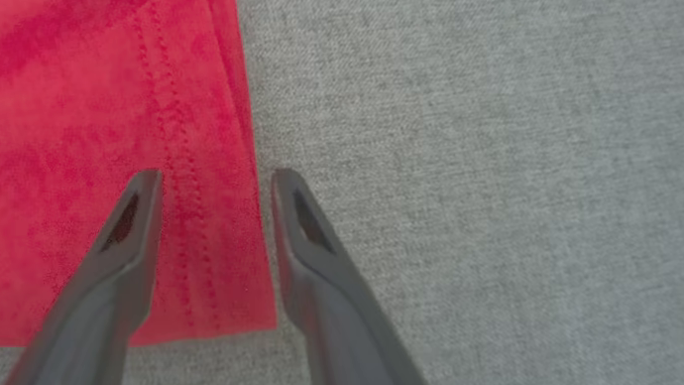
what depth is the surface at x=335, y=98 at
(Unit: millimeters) 121
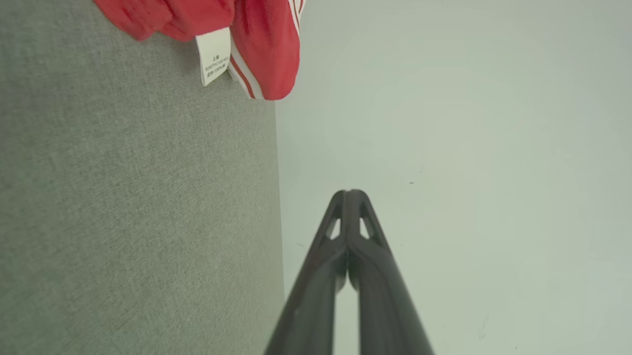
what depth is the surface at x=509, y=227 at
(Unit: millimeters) 625
